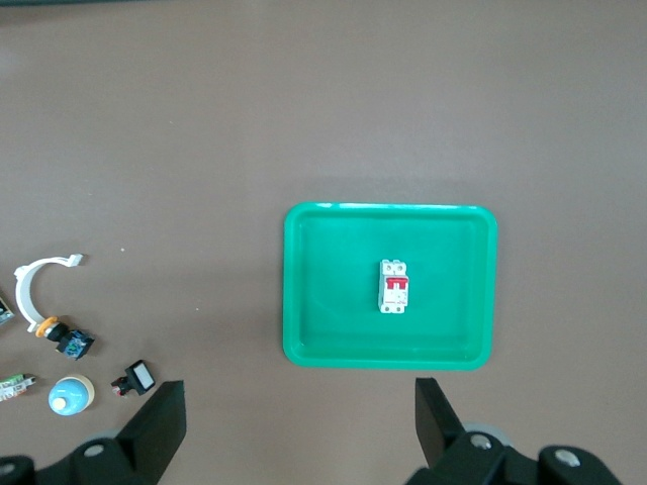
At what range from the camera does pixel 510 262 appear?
2.072 ft

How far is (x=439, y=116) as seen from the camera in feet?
2.02

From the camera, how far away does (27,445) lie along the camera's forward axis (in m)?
0.69

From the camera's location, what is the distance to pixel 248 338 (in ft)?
2.15

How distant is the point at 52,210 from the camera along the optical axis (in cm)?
64.8

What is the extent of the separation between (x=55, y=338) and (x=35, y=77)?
1.405 ft

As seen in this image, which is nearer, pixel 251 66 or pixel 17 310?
pixel 251 66

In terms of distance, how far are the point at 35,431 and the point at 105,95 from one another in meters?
0.59

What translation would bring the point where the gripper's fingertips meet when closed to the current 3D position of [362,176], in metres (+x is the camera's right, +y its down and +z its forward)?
(0.069, -0.168, 0.464)

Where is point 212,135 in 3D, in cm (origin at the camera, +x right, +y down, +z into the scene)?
(-18.3, -17.5, 63.0)

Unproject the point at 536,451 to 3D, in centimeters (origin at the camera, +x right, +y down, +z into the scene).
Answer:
(35.6, 35.1, 65.6)

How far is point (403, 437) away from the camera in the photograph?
0.66m

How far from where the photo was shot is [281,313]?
25.62 inches

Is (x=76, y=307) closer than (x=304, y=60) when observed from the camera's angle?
No

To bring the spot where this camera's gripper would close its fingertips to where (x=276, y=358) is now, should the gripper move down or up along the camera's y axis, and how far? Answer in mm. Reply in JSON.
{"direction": "down", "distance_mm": 132}

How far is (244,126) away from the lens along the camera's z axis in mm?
627

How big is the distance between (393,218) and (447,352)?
0.774 ft

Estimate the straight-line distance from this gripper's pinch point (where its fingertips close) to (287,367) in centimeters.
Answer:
51.8

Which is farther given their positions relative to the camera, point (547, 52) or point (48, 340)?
point (48, 340)

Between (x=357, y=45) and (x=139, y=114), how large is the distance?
36.8cm

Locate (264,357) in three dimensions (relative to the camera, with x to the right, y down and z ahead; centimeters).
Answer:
(-10.4, 19.0, 65.8)

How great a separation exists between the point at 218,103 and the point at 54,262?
384mm

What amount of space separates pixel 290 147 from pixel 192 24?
0.814ft

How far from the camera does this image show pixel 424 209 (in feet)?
2.00

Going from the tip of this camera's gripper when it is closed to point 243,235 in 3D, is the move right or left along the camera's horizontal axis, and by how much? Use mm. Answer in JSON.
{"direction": "left", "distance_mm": 125}
